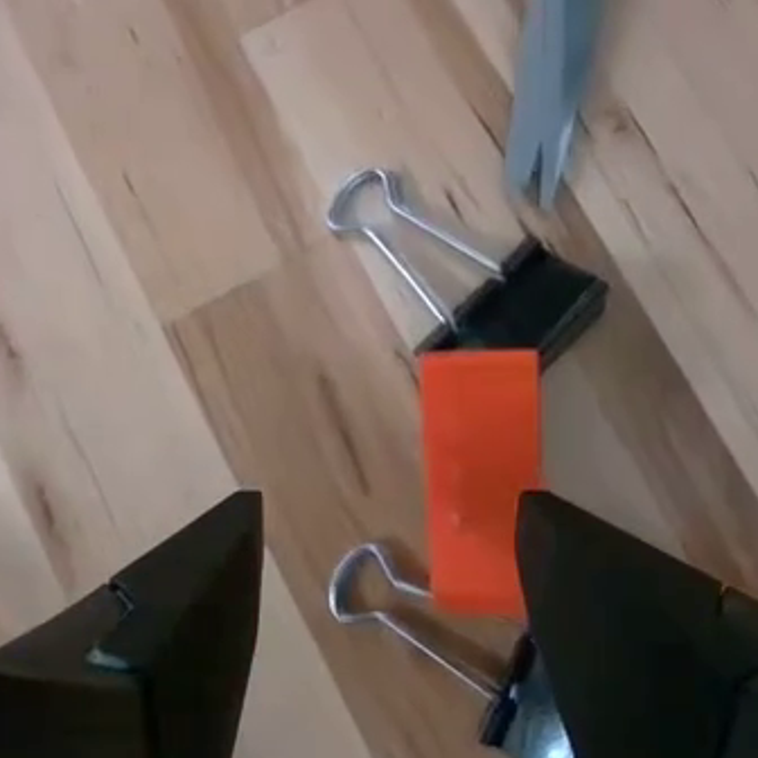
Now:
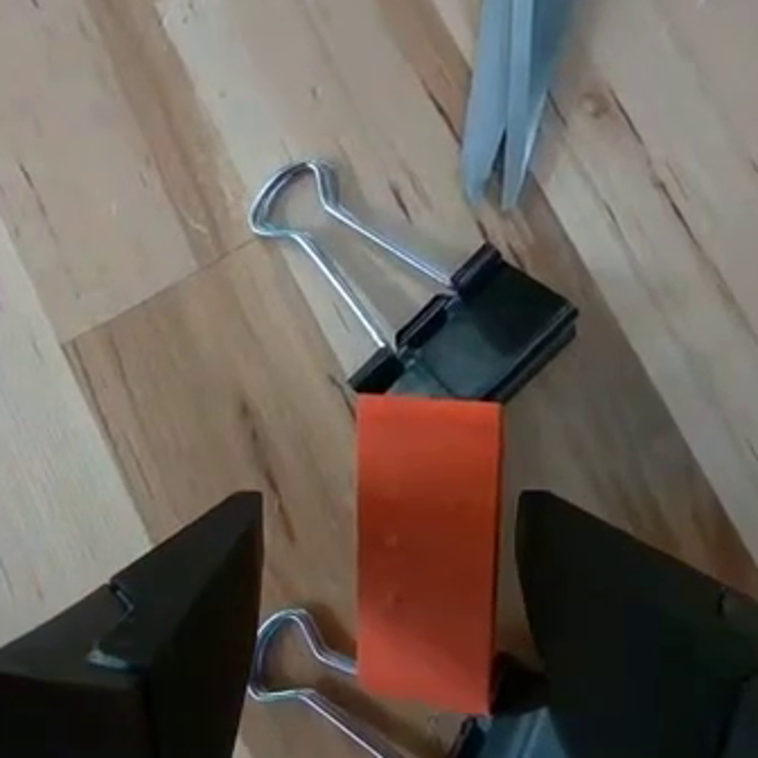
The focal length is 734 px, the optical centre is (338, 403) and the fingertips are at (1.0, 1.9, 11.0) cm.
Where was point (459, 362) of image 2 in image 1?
[506, 333]
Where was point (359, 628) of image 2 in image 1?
[428, 554]
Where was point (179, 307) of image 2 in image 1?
[265, 295]
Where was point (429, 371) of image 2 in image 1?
[484, 341]
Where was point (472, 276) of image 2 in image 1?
[519, 263]
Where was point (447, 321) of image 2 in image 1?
[496, 301]
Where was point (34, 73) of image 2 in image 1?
[136, 98]
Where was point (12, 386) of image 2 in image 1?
[119, 365]
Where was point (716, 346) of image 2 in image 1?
[721, 318]
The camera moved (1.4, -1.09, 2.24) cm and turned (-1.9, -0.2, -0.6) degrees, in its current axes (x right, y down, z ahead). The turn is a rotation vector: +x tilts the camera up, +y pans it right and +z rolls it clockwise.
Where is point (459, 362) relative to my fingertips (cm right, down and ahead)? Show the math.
Same point in image 1: (506, 333)
Lens distortion: small
Corrected for the turn = (506, 333) rotated by (1.9, 0.2, 0.6) degrees = (510, 310)
Shift in y = 310 - 362 = -52 px
Pixels from centre = 310 - 403 = -93 px
Depth = (focal length * move down - pixels from centre * move ahead) / shift = (734 * (-1.09) - (-93) * 2.24) / (-52) = (-800.06 - (-208.32)) / (-52) = -591.74 / (-52) = 11.4 cm
Right of the camera = (x - centre x) * depth / focal length = (459 - 338) * 11.4 / 734 = 1.9 cm
Down from the camera = (y - centre y) * depth / focal length = (362 - 403) * 11.4 / 734 = -0.6 cm
Offset = (right, down, depth) - fingertips = (1.9, -0.6, 11.4) - (1.0, 1.9, 11.0) = (0.9, -2.5, 0.4) cm
Is that point where the fingertips would close? no
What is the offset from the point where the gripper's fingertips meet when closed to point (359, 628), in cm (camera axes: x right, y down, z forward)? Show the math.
Same point in image 1: (428, 554)
Lens distortion: small
Corrected for the turn = (428, 554) rotated by (1.9, 0.2, 0.6) degrees = (429, 530)
Shift in y = 530 - 628 = -98 px
Pixels from centre = 530 - 403 = 127 px
Depth = (focal length * move down - pixels from centre * move ahead) / shift = (734 * (-1.09) - 127 * 2.24) / (-98) = (-800.06 - 284.48) / (-98) = -1084.54 / (-98) = 11.1 cm
Right of the camera = (x - centre x) * depth / focal length = (359 - 338) * 11.1 / 734 = 0.3 cm
Down from the camera = (y - centre y) * depth / focal length = (628 - 403) * 11.1 / 734 = 3.4 cm
Offset = (right, down, depth) - fingertips = (0.3, 3.4, 11.1) - (1.0, 1.9, 11.0) = (-0.7, 1.5, 0.1) cm
Is that point where the fingertips would close? maybe
